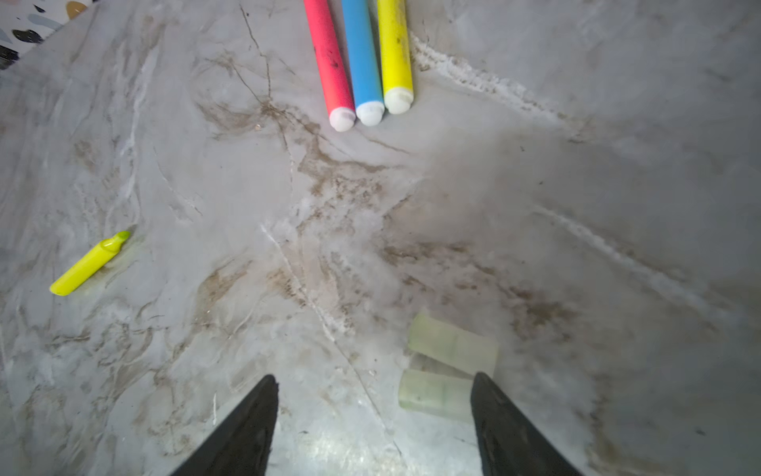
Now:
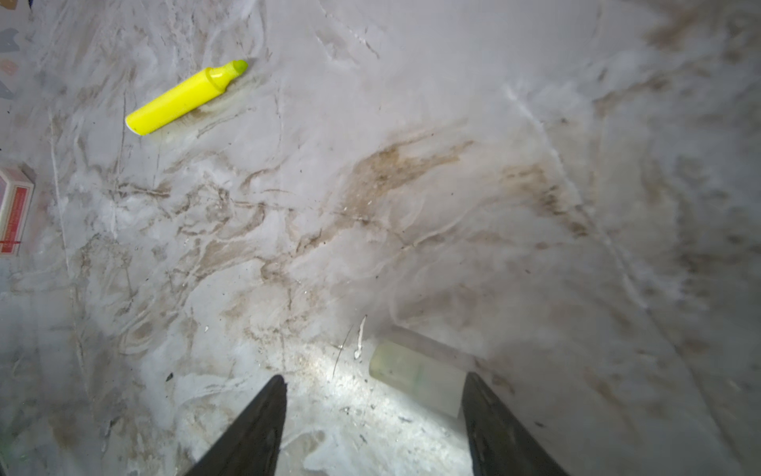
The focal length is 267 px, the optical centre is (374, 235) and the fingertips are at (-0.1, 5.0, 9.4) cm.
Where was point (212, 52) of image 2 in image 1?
[110, 223]
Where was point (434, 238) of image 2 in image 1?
[242, 326]
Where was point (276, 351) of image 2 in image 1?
[169, 439]
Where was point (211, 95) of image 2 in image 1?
[108, 257]
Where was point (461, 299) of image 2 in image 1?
[260, 363]
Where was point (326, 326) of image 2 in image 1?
[195, 407]
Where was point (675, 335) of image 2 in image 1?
[347, 352]
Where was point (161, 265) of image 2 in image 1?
[88, 397]
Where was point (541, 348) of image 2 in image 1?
[298, 381]
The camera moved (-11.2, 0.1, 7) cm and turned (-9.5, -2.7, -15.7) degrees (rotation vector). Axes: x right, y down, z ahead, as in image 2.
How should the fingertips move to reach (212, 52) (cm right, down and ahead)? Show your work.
Match in image 1: (110, 223)
Lens distortion: small
Corrected for the turn = (110, 223) rotated by (9.5, 2.7, 15.7) degrees = (142, 110)
Shift in x = 142 − 212 = -70 px
Pixels from centre = 142 − 374 = -232 px
Depth = (focal length × move right − pixels from centre × move ahead) / shift = (267 × (-11.2) − (-232) × 7) / (-70) = (-2990.4 − (-1624)) / (-70) = -1366.4 / (-70) = 19.5 cm
Right of the camera ≈ -11.8 cm
Down from the camera ≈ -12.5 cm
Offset = (right, down, depth) − fingertips = (-11.8, -12.5, 19.5) − (-0.1, 5.0, 9.4) = (-11.7, -17.5, 10.1) cm
Between the fingers? no
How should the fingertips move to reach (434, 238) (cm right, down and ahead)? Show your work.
Match in image 1: (242, 326)
Lens distortion: small
Corrected for the turn = (242, 326) rotated by (9.5, 2.7, 15.7) degrees = (248, 243)
Shift in x = 248 − 434 = -186 px
Pixels from centre = 248 − 374 = -126 px
Depth = (focal length × move right − pixels from centre × move ahead) / shift = (267 × (-11.2) − (-126) × 7) / (-186) = (-2990.4 − (-882)) / (-186) = -2108.4 / (-186) = 11.3 cm
Right of the camera = (x − centre x) × depth / focal length = (434 − 374) × 11.3 / 267 = 2.5 cm
Down from the camera = (y − centre y) × depth / focal length = (238 − 235) × 11.3 / 267 = 0.1 cm
Offset = (right, down, depth) − fingertips = (2.5, 0.1, 11.3) − (-0.1, 5.0, 9.4) = (2.6, -4.9, 1.9) cm
Between the fingers? no
